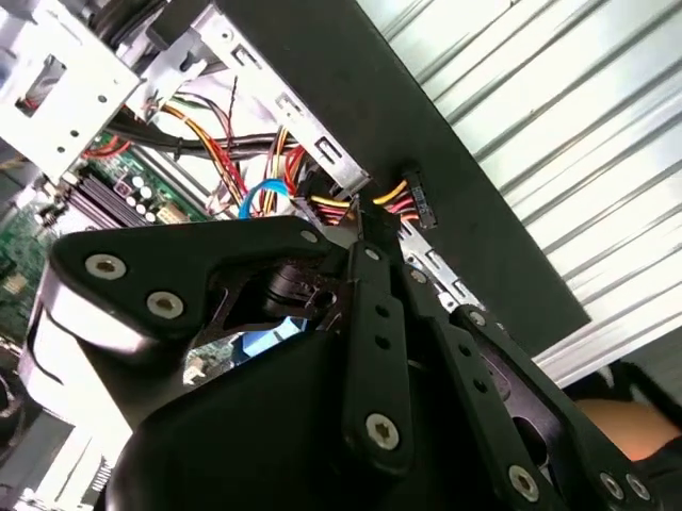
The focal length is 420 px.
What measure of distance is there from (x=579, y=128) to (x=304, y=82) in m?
0.280

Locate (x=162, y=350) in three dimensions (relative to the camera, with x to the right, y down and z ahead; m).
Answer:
(-0.028, 0.016, 0.067)

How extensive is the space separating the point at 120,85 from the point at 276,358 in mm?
141

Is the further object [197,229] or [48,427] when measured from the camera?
[48,427]

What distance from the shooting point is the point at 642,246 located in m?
0.393

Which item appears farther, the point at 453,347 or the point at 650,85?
the point at 650,85

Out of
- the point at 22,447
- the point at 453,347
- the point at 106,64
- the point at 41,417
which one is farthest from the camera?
the point at 41,417

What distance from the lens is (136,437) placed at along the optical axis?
56mm

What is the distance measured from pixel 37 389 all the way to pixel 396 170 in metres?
0.136

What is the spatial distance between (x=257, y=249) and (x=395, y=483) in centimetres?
5.8

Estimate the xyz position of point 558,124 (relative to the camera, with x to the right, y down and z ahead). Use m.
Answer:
(0.177, -0.105, 0.337)

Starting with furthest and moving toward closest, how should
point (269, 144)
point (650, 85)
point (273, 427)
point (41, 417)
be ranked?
1. point (41, 417)
2. point (650, 85)
3. point (269, 144)
4. point (273, 427)

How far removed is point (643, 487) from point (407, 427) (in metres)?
0.054

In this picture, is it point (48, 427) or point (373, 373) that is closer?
point (373, 373)

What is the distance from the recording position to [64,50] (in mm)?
156

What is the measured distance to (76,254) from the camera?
0.070m

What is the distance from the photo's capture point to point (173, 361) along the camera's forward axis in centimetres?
7.0

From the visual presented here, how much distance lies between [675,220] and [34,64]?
1.568 ft

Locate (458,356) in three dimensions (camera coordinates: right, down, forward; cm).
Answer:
(2.6, 2.2, 9.1)

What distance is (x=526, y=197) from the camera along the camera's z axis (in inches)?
14.53

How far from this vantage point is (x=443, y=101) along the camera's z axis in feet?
1.073

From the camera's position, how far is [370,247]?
4.98 inches

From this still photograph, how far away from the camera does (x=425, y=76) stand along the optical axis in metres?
0.317
